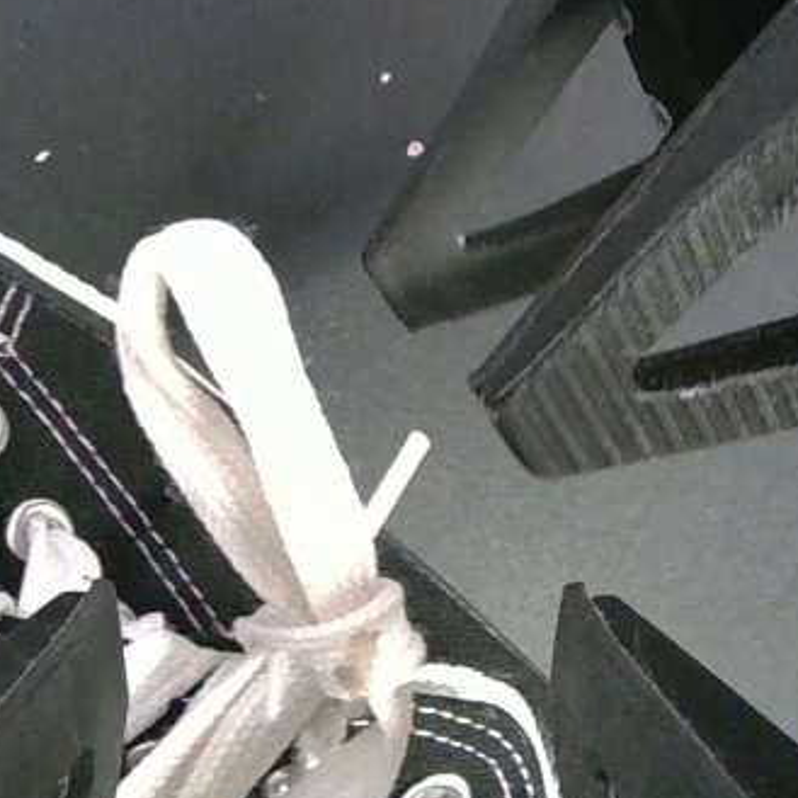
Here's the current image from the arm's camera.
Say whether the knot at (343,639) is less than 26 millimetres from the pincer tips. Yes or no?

Yes

